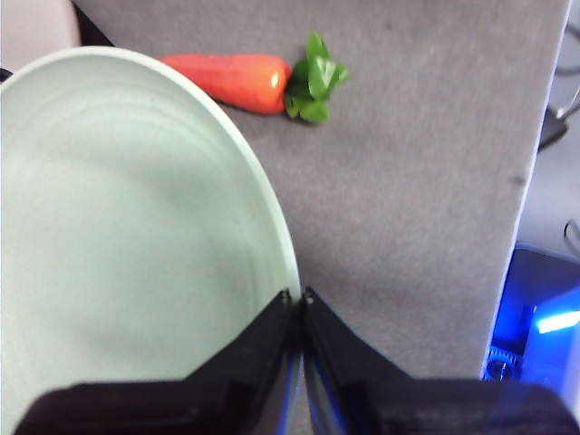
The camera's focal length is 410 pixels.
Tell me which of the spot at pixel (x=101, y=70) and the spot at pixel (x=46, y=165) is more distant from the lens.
the spot at pixel (x=46, y=165)
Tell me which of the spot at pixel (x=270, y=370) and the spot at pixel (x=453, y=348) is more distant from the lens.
the spot at pixel (x=453, y=348)
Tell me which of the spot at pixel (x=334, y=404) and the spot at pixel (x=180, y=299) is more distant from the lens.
the spot at pixel (x=180, y=299)
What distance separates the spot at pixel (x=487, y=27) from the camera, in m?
0.322m
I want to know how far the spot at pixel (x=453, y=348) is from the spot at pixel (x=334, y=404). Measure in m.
0.217m
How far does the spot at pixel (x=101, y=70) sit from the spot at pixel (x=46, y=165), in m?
0.057m
